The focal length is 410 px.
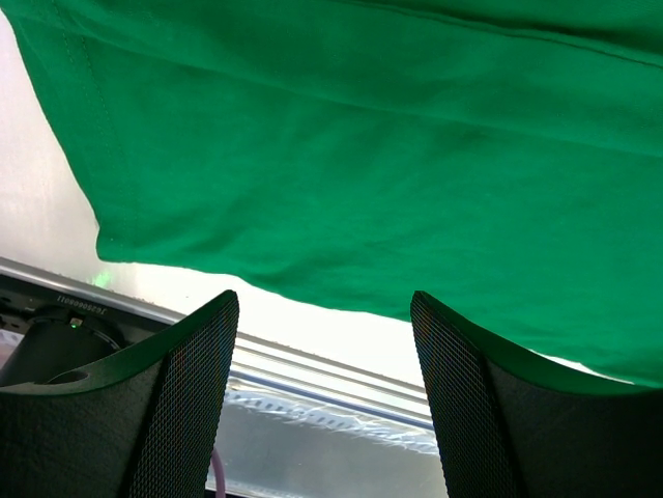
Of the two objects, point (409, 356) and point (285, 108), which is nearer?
point (285, 108)

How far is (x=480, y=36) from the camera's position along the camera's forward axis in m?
0.136

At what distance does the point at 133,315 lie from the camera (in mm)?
306

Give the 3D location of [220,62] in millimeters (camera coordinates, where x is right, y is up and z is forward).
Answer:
(-42, 70, 150)

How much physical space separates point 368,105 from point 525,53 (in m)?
0.057

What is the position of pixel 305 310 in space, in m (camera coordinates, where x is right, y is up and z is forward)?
(-0.019, -0.040, 0.277)

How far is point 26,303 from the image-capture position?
295mm

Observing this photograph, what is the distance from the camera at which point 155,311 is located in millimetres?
299

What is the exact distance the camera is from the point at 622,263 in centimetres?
21.0

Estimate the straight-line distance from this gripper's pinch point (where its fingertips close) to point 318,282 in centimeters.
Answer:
9.7

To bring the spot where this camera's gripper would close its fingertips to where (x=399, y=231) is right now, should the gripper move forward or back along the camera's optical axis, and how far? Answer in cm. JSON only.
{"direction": "forward", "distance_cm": 6.1}

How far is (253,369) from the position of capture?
0.351 metres

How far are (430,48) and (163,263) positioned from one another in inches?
7.38

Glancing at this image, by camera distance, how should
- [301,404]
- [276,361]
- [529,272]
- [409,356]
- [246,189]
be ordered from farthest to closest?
[301,404] > [276,361] > [409,356] > [529,272] > [246,189]

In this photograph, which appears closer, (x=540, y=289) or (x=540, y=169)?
(x=540, y=169)

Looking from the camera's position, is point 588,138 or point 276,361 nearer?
point 588,138

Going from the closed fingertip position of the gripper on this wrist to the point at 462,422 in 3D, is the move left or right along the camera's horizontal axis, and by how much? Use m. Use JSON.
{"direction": "right", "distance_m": 0.034}

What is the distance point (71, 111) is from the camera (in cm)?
17.5

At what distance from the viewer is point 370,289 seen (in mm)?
247

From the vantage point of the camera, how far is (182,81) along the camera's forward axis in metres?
0.160

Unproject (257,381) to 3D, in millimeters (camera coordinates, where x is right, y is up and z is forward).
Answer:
(-68, -117, 366)

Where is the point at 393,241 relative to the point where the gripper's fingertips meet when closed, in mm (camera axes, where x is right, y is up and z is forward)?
(35, 24, 66)

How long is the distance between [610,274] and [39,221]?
1.063ft

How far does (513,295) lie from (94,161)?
0.774 ft

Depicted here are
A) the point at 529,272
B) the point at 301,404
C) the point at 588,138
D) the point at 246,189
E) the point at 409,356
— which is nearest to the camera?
the point at 588,138

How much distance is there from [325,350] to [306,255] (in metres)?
0.113
